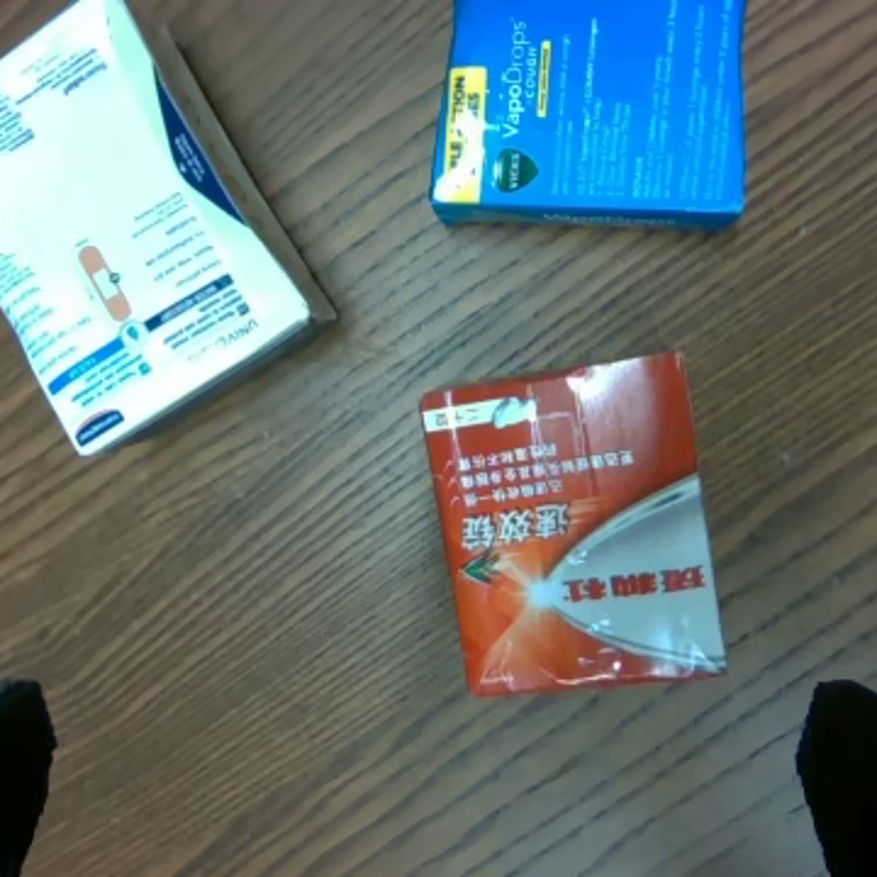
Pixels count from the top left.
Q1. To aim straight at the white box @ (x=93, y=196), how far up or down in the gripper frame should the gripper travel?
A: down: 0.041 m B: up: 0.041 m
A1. B

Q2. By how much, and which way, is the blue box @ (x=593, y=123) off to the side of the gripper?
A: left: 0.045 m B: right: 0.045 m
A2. B

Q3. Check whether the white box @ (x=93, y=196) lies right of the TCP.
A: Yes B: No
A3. B

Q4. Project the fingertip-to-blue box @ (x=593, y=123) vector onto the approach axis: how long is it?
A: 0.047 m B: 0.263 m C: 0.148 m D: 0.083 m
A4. C

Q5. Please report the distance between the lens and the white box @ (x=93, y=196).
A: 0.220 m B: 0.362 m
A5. A

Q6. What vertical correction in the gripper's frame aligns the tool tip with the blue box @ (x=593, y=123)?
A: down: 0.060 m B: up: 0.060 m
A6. B

